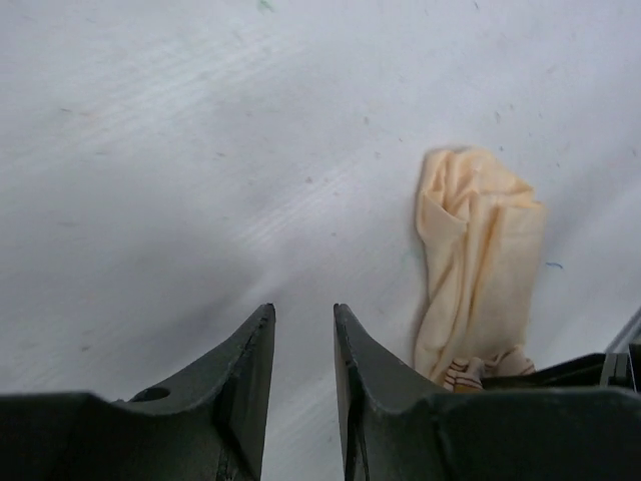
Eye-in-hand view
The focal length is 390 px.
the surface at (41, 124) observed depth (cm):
13.9
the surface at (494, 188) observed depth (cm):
25.7
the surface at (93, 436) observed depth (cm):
3.4
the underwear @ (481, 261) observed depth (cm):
26.0
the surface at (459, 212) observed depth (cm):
24.3
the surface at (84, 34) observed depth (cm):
14.1
